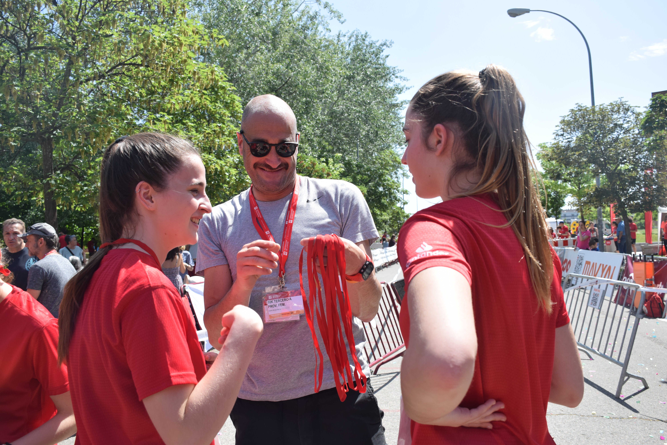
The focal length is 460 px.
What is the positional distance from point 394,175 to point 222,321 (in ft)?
92.8

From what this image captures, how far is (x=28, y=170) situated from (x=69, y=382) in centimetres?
1388

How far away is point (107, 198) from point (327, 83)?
21.9 m

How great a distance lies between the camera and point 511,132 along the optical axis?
4.32 ft

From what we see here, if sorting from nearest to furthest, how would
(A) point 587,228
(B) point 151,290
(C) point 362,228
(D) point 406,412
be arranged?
(D) point 406,412 < (B) point 151,290 < (C) point 362,228 < (A) point 587,228

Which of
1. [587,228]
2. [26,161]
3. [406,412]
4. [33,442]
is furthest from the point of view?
[587,228]

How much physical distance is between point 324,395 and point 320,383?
211 millimetres

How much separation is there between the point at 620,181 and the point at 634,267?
10.3 m

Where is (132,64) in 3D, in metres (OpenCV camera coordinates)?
(-5.31, -4.17, 12.04)

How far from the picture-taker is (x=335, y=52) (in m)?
25.3

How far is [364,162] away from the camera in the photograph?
2522 centimetres

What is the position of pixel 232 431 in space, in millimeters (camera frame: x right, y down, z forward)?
(-1087, 2241, 4895)

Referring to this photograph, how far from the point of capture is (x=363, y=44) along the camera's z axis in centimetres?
2719

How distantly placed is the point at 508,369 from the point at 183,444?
2.89 ft

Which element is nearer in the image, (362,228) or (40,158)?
(362,228)

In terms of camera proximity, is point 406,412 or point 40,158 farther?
point 40,158

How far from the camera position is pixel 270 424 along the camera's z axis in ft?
6.97

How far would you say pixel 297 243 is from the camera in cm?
233

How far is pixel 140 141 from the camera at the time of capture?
1642 millimetres

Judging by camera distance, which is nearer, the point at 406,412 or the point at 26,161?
the point at 406,412

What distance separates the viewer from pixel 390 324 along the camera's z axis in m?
8.16

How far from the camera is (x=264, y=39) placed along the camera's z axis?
21375 mm

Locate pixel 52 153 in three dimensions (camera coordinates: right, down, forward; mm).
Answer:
(-7189, -1760, 11664)
